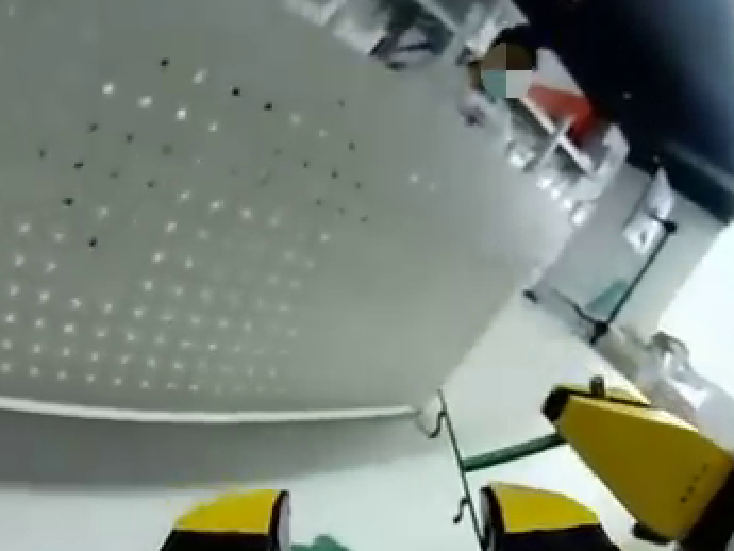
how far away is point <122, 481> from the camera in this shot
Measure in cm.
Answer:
Approx. 31.5 centimeters
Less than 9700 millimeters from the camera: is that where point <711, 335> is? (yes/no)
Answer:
Yes
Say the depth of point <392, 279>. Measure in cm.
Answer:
Approx. 45.8 centimeters
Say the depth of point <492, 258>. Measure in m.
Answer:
Approx. 0.534 meters
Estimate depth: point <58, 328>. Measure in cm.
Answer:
Approx. 28.7 centimeters
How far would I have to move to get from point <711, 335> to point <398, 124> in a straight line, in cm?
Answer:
Approx. 523.8 centimeters
